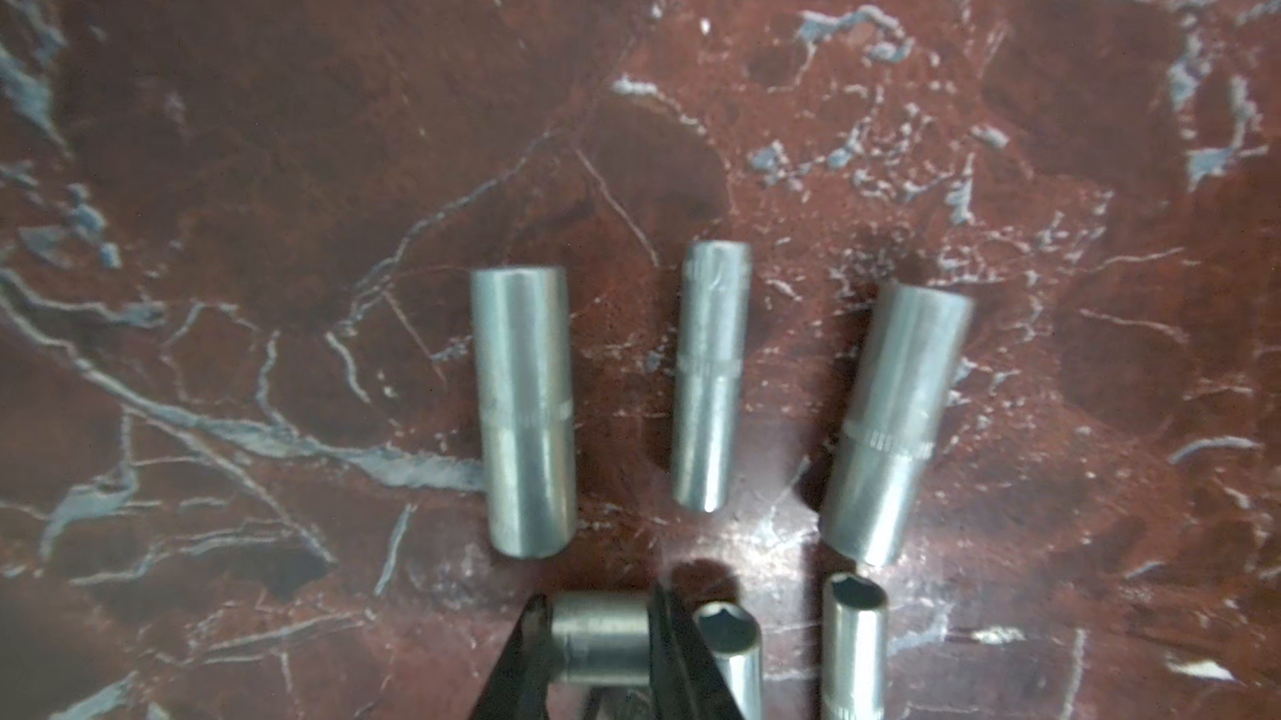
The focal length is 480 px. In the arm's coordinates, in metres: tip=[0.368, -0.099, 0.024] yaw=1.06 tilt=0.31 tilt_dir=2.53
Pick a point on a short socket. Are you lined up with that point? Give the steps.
Short socket: pixel (601, 644)
Going straight down, the gripper lands at: (602, 612)
Gap right in the image ≈ -0.001 m
Gap up in the image ≈ -0.002 m
Image right, in the arm's axes = (cos(yaw), sin(yaw)) = (cos(1.06), sin(1.06)) = (0.489, 0.872)
Image up, in the arm's axes = (-sin(yaw), cos(yaw)) = (-0.872, 0.489)
Move = gap right × image right + gap up × image up = -0.001 × (0.489, 0.872) + (-0.002) × (-0.872, 0.489) = (0.001, -0.002) m
Target = tip + move = (0.368, -0.099) + (0.001, -0.002) = (0.369, -0.101) m
Distance to move = √(0.001² + (-0.002)²) = 0.002 m
Lined up (within 0.02 m)? 0.002 < 0.02, so yes
